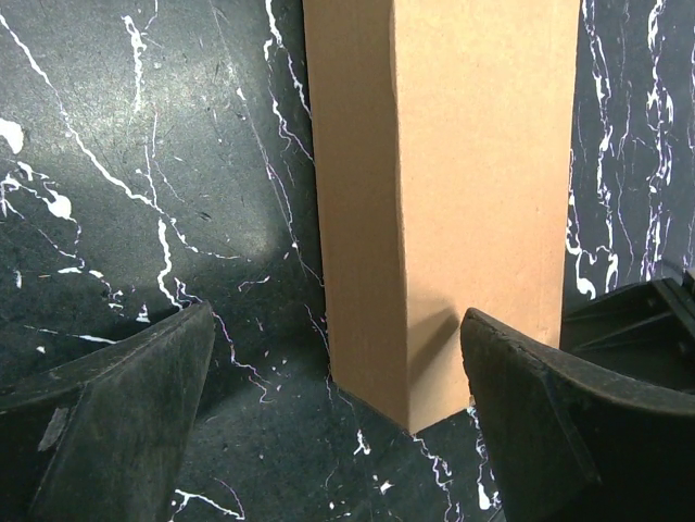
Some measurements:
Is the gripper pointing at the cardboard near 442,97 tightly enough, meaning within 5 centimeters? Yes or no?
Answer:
No.
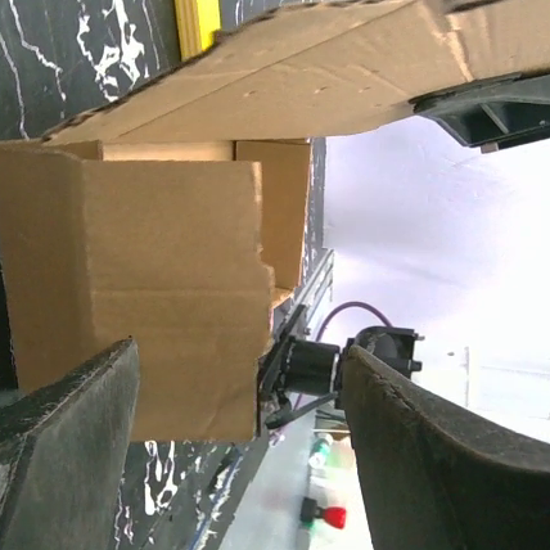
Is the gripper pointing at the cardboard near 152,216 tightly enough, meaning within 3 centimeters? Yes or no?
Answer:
No.
